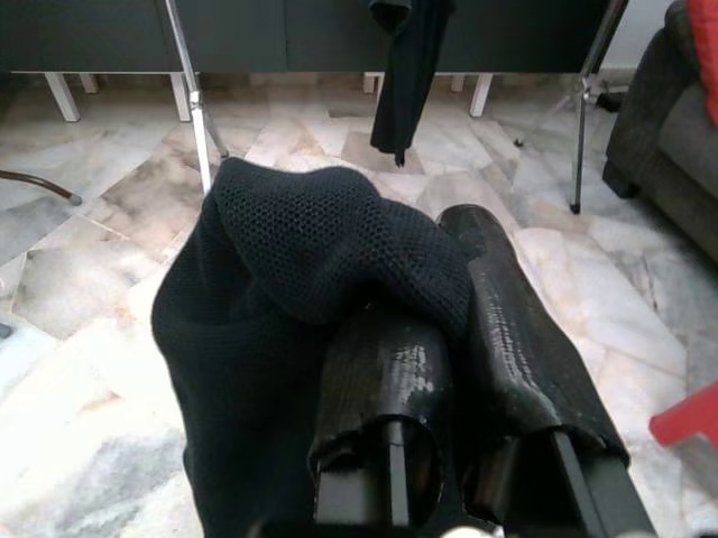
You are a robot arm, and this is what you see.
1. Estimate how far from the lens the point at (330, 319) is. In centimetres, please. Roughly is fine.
7 cm
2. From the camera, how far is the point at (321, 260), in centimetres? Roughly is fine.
7 cm
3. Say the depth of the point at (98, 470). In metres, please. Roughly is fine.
0.77 m
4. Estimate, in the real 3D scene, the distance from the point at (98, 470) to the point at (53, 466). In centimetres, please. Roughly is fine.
8 cm
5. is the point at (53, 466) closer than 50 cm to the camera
No
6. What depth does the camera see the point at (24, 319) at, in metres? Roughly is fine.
0.98 m
